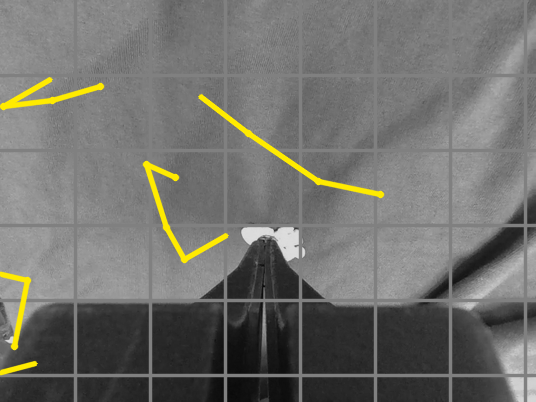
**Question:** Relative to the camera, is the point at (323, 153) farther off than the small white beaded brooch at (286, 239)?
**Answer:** No

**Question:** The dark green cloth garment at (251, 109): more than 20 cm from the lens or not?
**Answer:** No

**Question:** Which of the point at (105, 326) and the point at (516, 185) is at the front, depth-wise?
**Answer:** The point at (105, 326)

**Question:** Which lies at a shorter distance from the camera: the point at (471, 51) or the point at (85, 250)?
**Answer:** The point at (471, 51)

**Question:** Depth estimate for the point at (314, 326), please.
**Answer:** 3.3 cm

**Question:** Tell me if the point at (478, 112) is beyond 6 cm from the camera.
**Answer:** Yes

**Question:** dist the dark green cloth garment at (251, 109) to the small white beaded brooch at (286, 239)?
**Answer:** 6.4 cm

